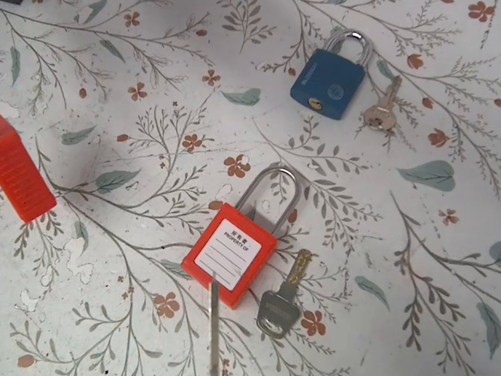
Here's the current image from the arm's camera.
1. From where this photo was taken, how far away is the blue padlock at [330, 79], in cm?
Somewhere near 26.1 centimetres.
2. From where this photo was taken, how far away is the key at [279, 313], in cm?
Somewhere near 23.4 centimetres.
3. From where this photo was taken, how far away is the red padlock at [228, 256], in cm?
Somewhere near 22.9 centimetres.
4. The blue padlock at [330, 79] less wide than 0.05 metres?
Yes.
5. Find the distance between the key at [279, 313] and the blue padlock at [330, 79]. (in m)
That's roughly 0.145 metres.
